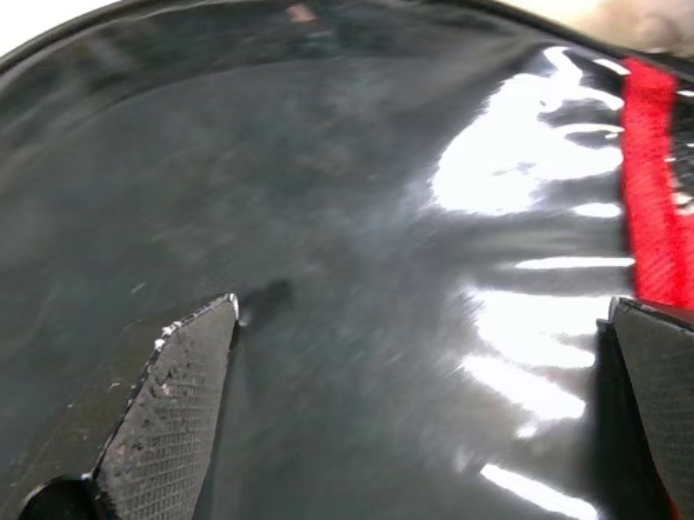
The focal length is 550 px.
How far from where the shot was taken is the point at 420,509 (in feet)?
0.291

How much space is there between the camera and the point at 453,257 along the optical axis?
0.109 m

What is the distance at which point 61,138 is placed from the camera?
5.18 inches

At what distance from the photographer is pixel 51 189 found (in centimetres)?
12.4

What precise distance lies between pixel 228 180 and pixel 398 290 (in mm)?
46

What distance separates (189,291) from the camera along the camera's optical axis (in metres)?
0.111

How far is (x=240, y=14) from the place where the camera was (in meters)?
0.139

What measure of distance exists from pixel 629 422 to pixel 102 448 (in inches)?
3.30

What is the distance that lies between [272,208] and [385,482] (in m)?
0.060

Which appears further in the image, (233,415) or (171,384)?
(233,415)

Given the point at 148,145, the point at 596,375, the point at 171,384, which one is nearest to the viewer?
the point at 171,384

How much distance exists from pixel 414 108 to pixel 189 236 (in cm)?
5.8

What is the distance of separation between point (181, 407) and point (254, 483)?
2.5 centimetres

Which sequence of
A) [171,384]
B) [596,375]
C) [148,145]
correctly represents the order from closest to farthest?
[171,384]
[596,375]
[148,145]

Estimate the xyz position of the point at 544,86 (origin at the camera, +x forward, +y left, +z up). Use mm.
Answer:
(125, -46, 40)

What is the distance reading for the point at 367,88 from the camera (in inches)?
5.17

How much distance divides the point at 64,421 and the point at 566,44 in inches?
4.90

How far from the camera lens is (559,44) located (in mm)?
126

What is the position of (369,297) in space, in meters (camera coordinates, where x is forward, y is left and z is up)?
(0.107, -0.004, -0.007)

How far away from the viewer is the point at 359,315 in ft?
0.347

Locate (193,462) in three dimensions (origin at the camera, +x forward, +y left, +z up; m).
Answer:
(0.080, 0.022, -0.030)

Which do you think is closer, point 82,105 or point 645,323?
point 645,323

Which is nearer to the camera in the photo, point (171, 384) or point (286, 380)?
point (171, 384)
